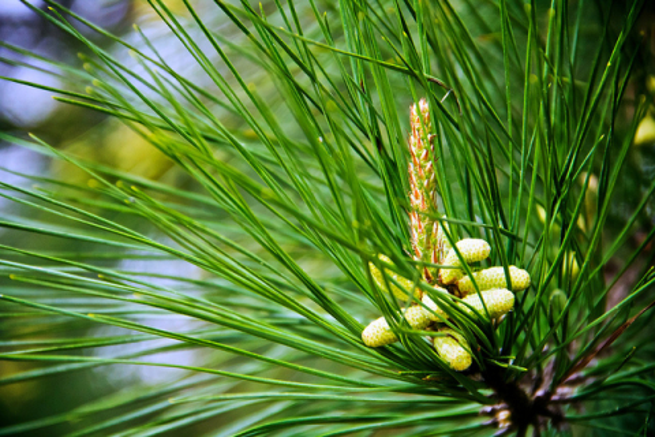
How far is the yellow-green pine cone at <494, 280> from the pine cone cluster at <449, 271>? 0.01 m
Determine the length of the pine cone cluster. 0.06 m
what length is the yellow-green pine cone at <494, 280> 0.02 m
Measure the width of the pine cone cluster from the image. 0.04 m
Say the depth of the yellow-green pine cone at <494, 280>. 0.15 m
